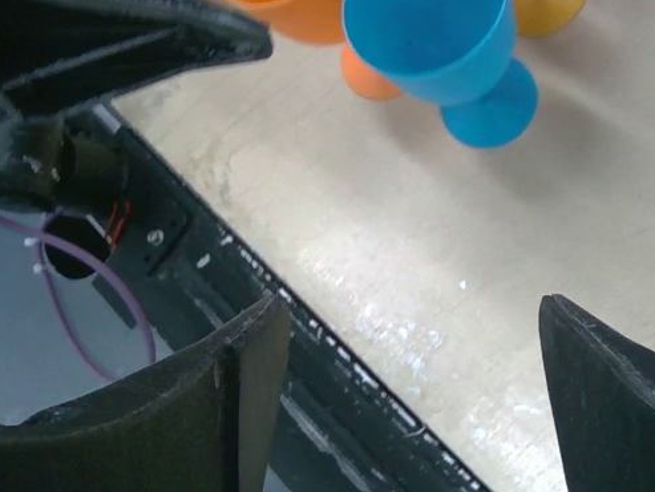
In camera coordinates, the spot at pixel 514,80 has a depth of 39.9 cm.
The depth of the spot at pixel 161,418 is 8.0 cm.
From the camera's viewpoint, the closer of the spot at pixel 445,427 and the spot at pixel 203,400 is the spot at pixel 203,400.
